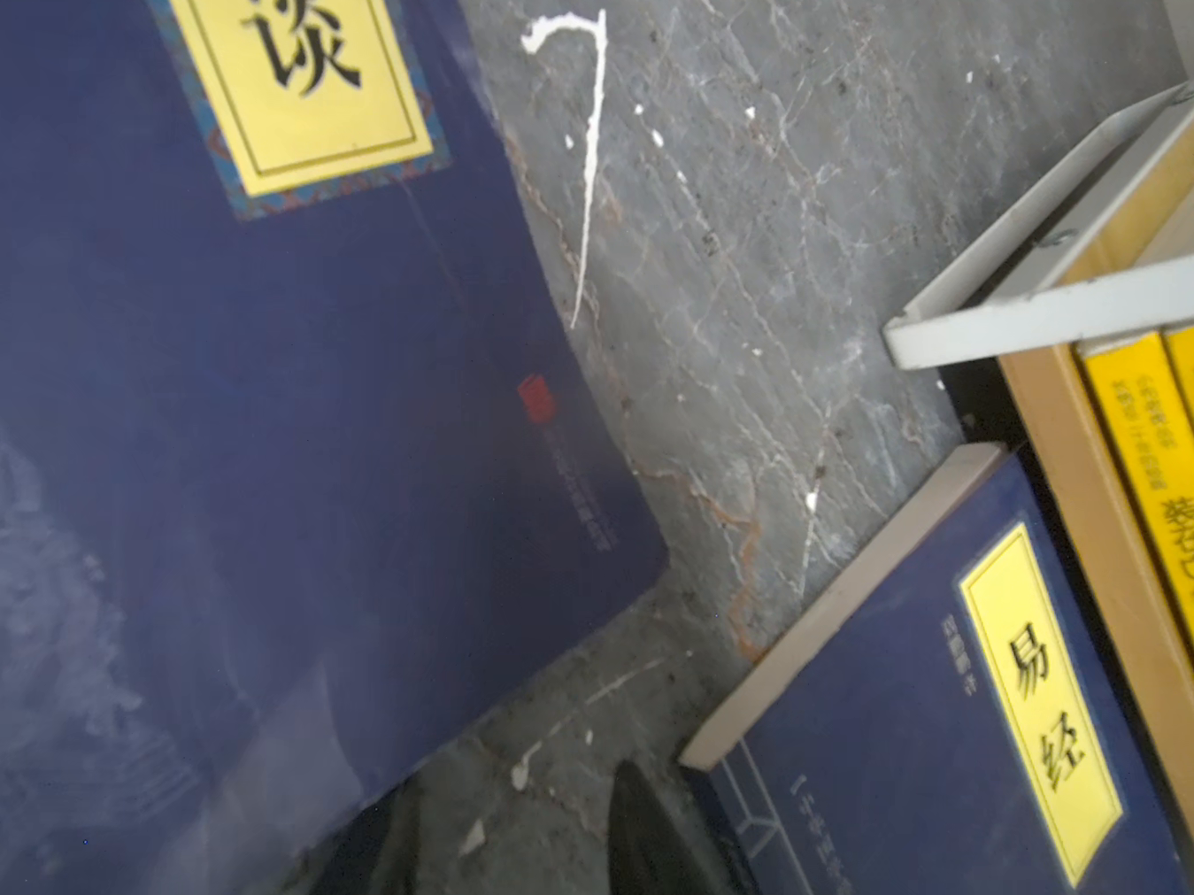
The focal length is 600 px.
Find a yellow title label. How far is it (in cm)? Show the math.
Position in the image: (1006, 597)
Edge pixels: (990, 551), (1094, 853)
Apparent size = √((1094 - 990)² + (853 - 551)²) = 319 px
Actual size ≈ 9.0 cm
Depth = focal length · actual size / apparent size = 600 · 9.0 / 319 = 16.9 cm
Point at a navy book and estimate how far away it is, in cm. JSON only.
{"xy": [918, 770], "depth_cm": 14.1}
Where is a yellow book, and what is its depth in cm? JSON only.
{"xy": [1130, 375], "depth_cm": 13.2}
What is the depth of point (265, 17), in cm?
9.0
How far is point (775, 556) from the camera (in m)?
0.141
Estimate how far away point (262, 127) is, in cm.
8.8
